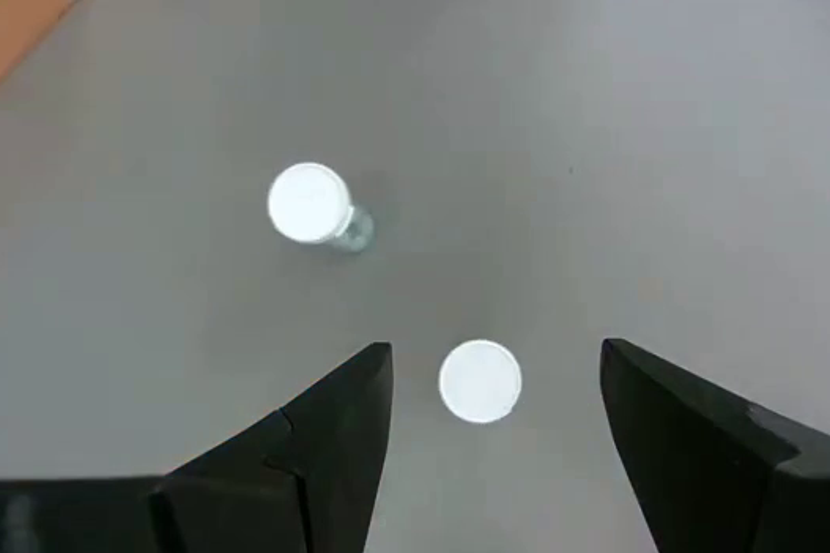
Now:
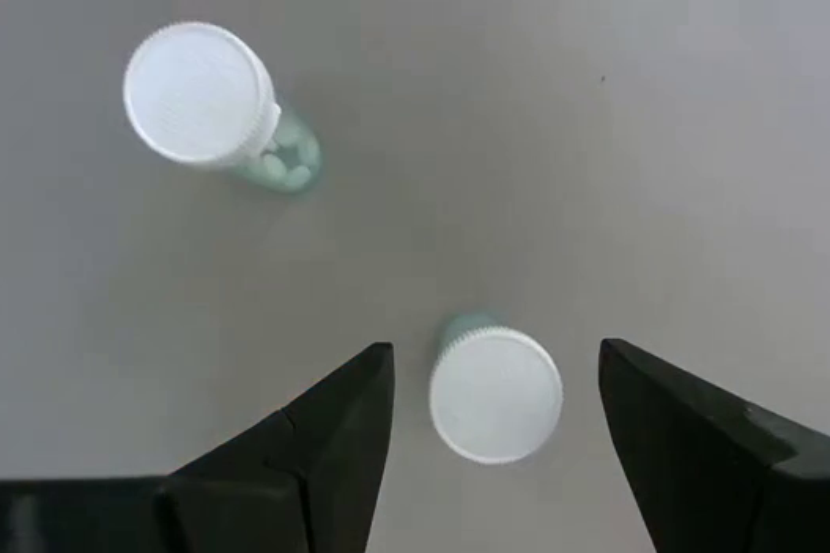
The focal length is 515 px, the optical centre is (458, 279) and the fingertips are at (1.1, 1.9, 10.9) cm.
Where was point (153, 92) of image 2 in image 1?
[284, 204]
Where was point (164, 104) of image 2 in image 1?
[290, 211]
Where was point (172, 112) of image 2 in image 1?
[294, 215]
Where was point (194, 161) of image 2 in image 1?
[306, 240]
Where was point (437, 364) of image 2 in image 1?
[444, 360]
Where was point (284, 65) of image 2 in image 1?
[352, 167]
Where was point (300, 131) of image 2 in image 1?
[360, 212]
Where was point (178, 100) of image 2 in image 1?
[298, 208]
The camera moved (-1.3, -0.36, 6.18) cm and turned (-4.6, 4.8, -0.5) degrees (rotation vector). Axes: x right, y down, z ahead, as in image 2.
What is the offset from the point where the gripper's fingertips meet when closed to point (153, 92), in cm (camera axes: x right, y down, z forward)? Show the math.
Same point in image 1: (284, 204)
Lens distortion: small
Corrected for the turn = (284, 204) rotated by (4.6, -4.8, 0.5) degrees = (232, 156)
Shift in x = 232 - 153 = 79 px
Pixels from centre = 232 - 458 = -226 px
Depth = (focal length × move right - pixels from centre × move ahead) / shift = (515 × (-1.3) - (-226) × 6.18) / 79 = (-669.5 - (-1396.68)) / 79 = 727.18 / 79 = 9.2 cm
Right of the camera = (x - centre x) × depth / focal length = (153 - 458) × 9.2 / 515 = -5.4 cm
Down from the camera = (y - centre y) × depth / focal length = (92 - 279) × 9.2 / 515 = -3.3 cm
Offset = (right, down, depth) - fingertips = (-5.4, -3.3, 9.2) - (1.1, 1.9, 10.9) = (-6.5, -5.2, -1.7) cm
Between the fingers? no
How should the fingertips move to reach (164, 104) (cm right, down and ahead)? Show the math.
Same point in image 1: (290, 211)
Lens distortion: small
Corrected for the turn = (290, 211) rotated by (4.6, -4.8, 0.5) degrees = (239, 164)
Shift in x = 239 - 164 = 75 px
Pixels from centre = 239 - 458 = -219 px
Depth = (focal length × move right - pixels from centre × move ahead) / shift = (515 × (-1.3) - (-219) × 6.18) / 75 = (-669.5 - (-1353.42)) / 75 = 683.92 / 75 = 9.1 cm
Right of the camera = (x - centre x) × depth / focal length = (164 - 458) × 9.1 / 515 = -5.2 cm
Down from the camera = (y - centre y) × depth / focal length = (104 - 279) × 9.1 / 515 = -3.1 cm
Offset = (right, down, depth) - fingertips = (-5.2, -3.1, 9.1) - (1.1, 1.9, 10.9) = (-6.3, -5.0, -1.8) cm
Between the fingers? no
